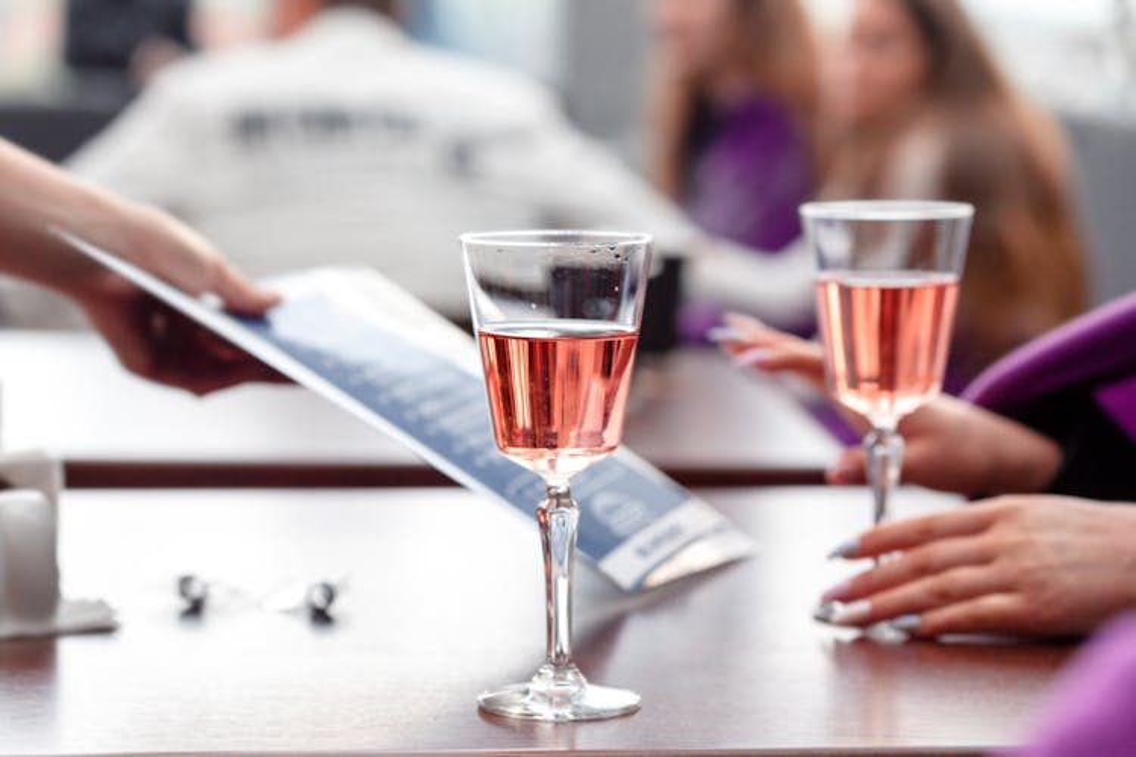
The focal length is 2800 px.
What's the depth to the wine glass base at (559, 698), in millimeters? 1122 millimeters.
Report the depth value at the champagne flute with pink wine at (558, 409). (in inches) 43.8 inches.
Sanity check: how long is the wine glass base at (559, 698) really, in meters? 0.065 meters.
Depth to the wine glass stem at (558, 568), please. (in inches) 44.2 inches.
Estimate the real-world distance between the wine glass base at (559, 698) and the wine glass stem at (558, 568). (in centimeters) 5.2 centimeters.
